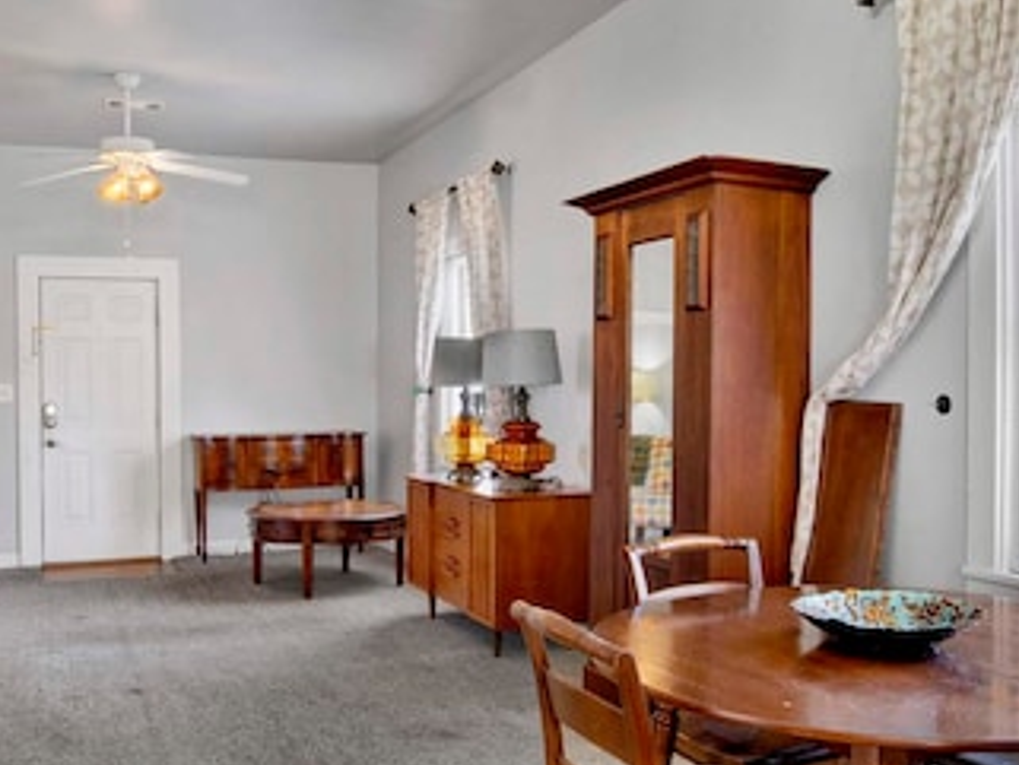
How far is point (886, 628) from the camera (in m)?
2.203
